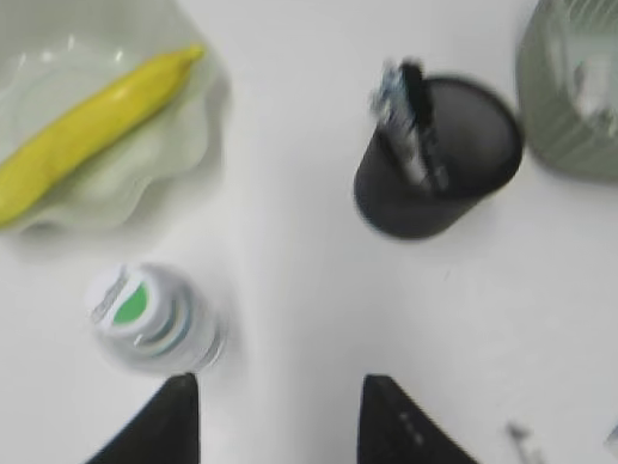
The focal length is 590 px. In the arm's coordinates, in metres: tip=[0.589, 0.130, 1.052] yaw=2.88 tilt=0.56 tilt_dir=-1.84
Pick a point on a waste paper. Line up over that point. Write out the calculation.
Waste paper: at (601, 84)
Going straight down, the gripper lands at: (269, 392)
Gap right in the picture ≈ 0.246 m
Gap up in the picture ≈ 0.225 m
Picture right, in the arm's axes = (cos(yaw), sin(yaw)) = (cos(2.88), sin(2.88)) = (-0.966, 0.259)
Picture up, in the arm's axes = (-sin(yaw), cos(yaw)) = (-0.259, -0.966)
Move = gap right * picture right + gap up * picture up = 0.246 * (-0.966, 0.259) + 0.225 * (-0.259, -0.966) = (-0.296, -0.154) m
Goal = tip + move = (0.589, 0.130) + (-0.296, -0.154) = (0.293, -0.024) m
Distance to move = sqrt((-0.296)^2 + (-0.154)^2) = 0.334 m
Lined up before moving (within 0.02 m)? 0.334 >= 0.02, so no
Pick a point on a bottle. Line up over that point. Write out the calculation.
Bottle: at (141, 311)
Going straight down, the gripper lands at: (269, 392)
Gap right in the picture ≈ -0.053 m
Gap up in the picture ≈ 0.036 m
Picture right, in the arm's axes = (cos(yaw), sin(yaw)) = (cos(2.88), sin(2.88)) = (-0.966, 0.259)
Picture up, in the arm's axes = (-sin(yaw), cos(yaw)) = (-0.259, -0.966)
Move = gap right * picture right + gap up * picture up = -0.053 * (-0.966, 0.259) + 0.036 * (-0.259, -0.966) = (0.042, -0.049) m
Goal = tip + move = (0.589, 0.130) + (0.042, -0.049) = (0.631, 0.081) m
Distance to move = sqrt(0.042^2 + (-0.049)^2) = 0.065 m
Lined up before moving (within 0.02 m)? 0.065 >= 0.02, so no
